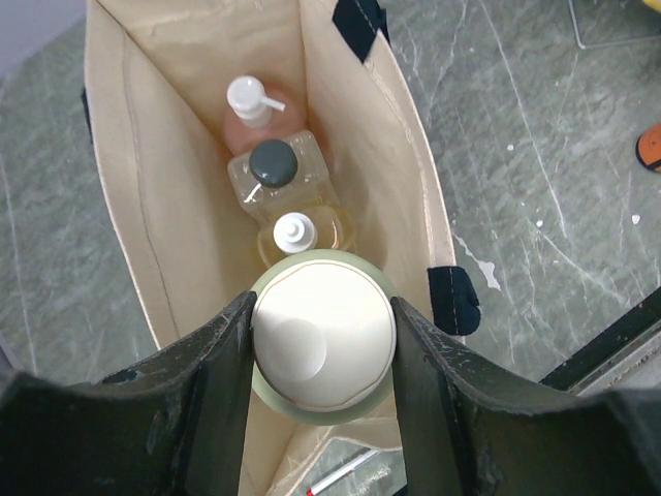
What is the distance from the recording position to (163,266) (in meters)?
0.255

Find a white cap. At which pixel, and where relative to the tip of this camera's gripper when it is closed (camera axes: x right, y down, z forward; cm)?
(292,233), offset (-2.7, -3.1, 13.7)

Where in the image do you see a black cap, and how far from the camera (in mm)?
[274, 165], 300 mm

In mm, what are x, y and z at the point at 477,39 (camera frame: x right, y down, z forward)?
(182, -259, 492)

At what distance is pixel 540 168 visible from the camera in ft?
1.533

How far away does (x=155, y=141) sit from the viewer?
28.0 cm

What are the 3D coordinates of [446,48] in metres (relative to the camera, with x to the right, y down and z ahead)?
(0.144, -0.249, 0.493)

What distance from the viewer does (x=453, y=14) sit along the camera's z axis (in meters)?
0.498

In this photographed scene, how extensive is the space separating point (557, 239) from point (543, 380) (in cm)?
15.9

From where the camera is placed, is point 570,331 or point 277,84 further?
point 570,331

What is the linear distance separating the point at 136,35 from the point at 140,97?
0.139ft

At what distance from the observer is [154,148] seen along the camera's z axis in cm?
27.7

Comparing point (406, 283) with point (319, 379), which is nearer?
point (319, 379)

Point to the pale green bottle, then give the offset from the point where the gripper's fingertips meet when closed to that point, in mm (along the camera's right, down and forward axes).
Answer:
(323,346), offset (-3, 11, -24)

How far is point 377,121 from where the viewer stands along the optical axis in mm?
278

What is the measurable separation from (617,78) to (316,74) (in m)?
0.384

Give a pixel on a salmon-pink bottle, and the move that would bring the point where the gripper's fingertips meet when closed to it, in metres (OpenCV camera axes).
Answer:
[251,103], offset (-0.063, -0.135, 0.171)

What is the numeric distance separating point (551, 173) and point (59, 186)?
59.8 centimetres

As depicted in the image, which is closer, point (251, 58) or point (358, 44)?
point (358, 44)

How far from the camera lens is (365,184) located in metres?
0.373

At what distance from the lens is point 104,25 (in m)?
0.251
